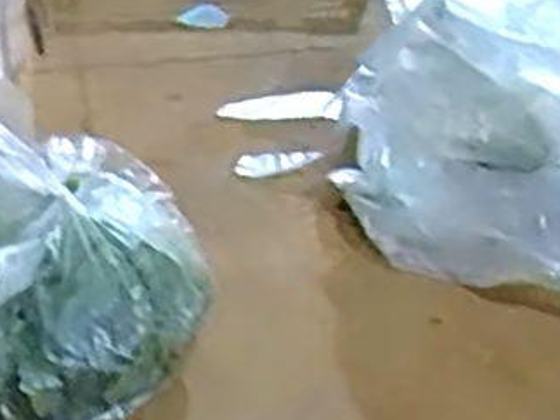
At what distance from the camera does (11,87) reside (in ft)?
3.992

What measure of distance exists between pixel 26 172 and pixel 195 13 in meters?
0.967

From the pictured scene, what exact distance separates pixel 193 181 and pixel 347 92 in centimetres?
24.6

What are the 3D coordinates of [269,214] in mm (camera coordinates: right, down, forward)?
(-14, 6, 1384)

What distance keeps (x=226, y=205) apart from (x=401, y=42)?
309 millimetres

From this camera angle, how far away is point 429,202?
126.1 cm

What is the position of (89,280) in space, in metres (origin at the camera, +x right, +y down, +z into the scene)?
(-0.183, 0.068, 1.015)

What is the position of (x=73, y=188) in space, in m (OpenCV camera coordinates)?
(-0.209, -0.021, 1.077)

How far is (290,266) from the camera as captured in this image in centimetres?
131.9

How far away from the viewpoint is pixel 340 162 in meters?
1.401

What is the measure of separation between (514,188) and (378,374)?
0.253m

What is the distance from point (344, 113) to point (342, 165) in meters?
0.129

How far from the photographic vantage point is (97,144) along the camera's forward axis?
1159 millimetres

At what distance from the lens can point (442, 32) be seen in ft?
4.379

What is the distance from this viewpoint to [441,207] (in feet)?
4.090

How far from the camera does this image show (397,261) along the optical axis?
1279 millimetres

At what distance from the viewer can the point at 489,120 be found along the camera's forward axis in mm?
1302

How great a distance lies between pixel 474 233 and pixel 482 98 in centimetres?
18.8
